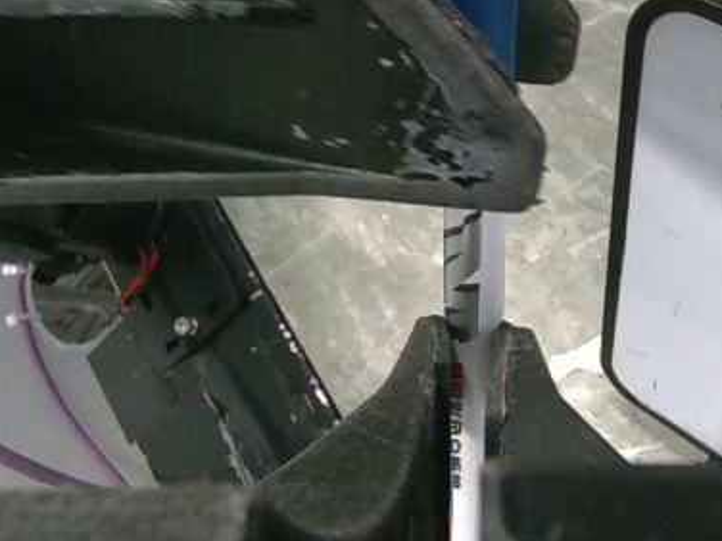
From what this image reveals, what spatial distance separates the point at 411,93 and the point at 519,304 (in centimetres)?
31.6

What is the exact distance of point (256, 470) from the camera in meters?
0.474

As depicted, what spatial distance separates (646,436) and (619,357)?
0.058 metres

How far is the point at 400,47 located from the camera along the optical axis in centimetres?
9.7

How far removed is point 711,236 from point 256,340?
0.300m

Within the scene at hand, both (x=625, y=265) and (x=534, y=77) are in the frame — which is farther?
(x=625, y=265)

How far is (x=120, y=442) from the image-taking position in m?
0.527

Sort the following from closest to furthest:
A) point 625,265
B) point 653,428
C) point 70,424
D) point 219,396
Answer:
point 625,265 < point 653,428 < point 219,396 < point 70,424

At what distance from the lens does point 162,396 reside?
0.515 metres

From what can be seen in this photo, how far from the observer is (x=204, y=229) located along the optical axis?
1.674 ft

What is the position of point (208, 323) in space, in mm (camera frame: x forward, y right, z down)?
(497, -83, 29)

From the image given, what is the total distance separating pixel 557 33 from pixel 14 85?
0.079 m

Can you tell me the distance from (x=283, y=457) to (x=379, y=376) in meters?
0.072

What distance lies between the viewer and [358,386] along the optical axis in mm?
450

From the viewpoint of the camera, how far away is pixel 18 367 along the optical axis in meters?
0.577

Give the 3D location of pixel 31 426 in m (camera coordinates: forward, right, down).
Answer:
(0.563, -0.198, 0.096)

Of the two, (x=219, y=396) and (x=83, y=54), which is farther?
(x=219, y=396)

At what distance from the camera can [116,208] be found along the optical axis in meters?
0.482

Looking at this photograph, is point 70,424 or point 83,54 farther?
point 70,424

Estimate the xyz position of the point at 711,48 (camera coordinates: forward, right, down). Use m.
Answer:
(0.188, 0.084, -0.054)

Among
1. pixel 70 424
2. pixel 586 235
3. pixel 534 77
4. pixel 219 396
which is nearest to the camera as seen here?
pixel 534 77

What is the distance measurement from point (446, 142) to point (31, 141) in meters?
0.052

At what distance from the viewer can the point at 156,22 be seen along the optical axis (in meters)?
0.103
